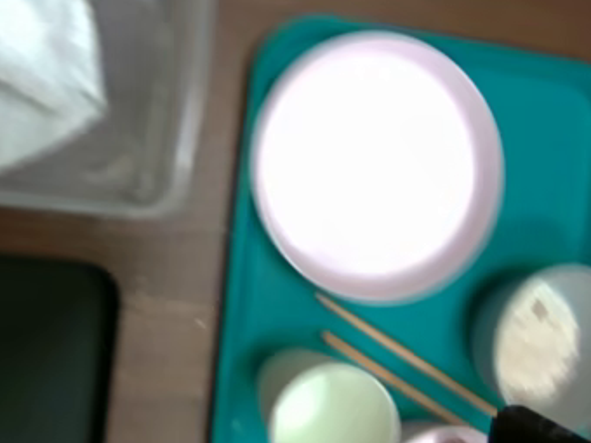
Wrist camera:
Roughly how far is the surface at (x=435, y=183) from the surface at (x=292, y=429) in the actual scene?
=> 0.213 m
need distance the surface at (x=278, y=332) to the surface at (x=277, y=412)
=> 0.087 m
From where the camera stands, is the surface at (x=435, y=183) or the surface at (x=383, y=391) closer?
=> The surface at (x=383, y=391)
